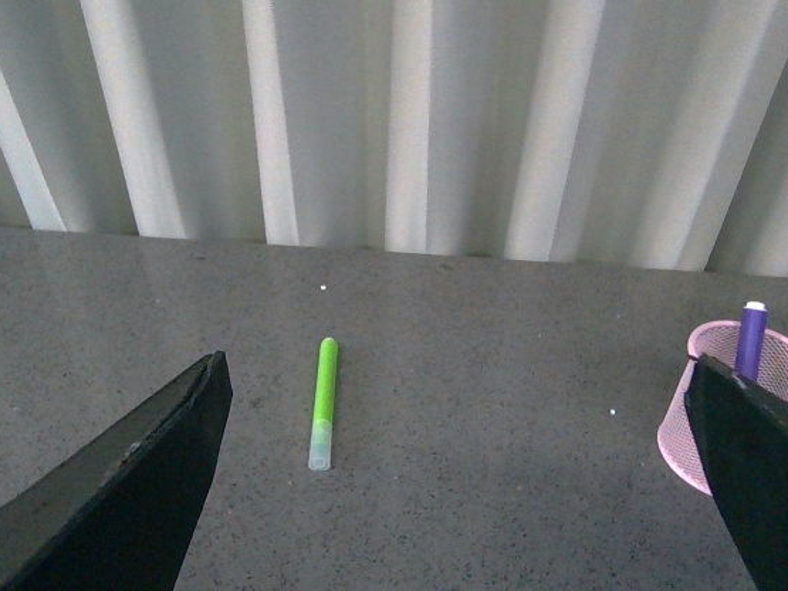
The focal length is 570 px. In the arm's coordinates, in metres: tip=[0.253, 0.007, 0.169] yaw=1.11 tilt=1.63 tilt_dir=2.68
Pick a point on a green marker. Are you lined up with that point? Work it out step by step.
Green marker: pixel (321, 434)
Where the gripper would land if lowered straight down: below the picture
Offset right in the picture ≈ -0.063 m
Offset up in the picture ≈ 0.243 m
Picture right, in the arm's axes = (cos(yaw), sin(yaw)) = (cos(1.11), sin(1.11)) = (0.445, 0.896)
Picture up, in the arm's axes = (-sin(yaw), cos(yaw)) = (-0.896, 0.445)
Move = offset right · picture right + offset up · picture up = -0.063 · (0.445, 0.896) + 0.243 · (-0.896, 0.445) = (-0.246, 0.052) m
Goal = tip + move = (0.253, 0.007) + (-0.246, 0.052) = (0.007, 0.059) m
Distance to move = √((-0.246)² + 0.052²) = 0.251 m
Lined up (within 0.02 m)? 0.251 ≥ 0.02, so no
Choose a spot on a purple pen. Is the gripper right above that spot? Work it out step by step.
Purple pen: pixel (753, 313)
Where the gripper would land if lowered straight down: below the picture
Offset right in the picture ≈ 0.249 m
Offset up in the picture ≈ 0.262 m
Picture right, in the arm's axes = (cos(yaw), sin(yaw)) = (cos(1.11), sin(1.11)) = (0.445, 0.896)
Picture up, in the arm's axes = (-sin(yaw), cos(yaw)) = (-0.896, 0.445)
Move = offset right · picture right + offset up · picture up = 0.249 · (0.445, 0.896) + 0.262 · (-0.896, 0.445) = (-0.124, 0.340) m
Goal = tip + move = (0.253, 0.007) + (-0.124, 0.340) = (0.129, 0.347) m
Distance to move = √((-0.124)² + 0.340²) = 0.362 m
Lined up (within 0.02 m)? 0.362 ≥ 0.02, so no
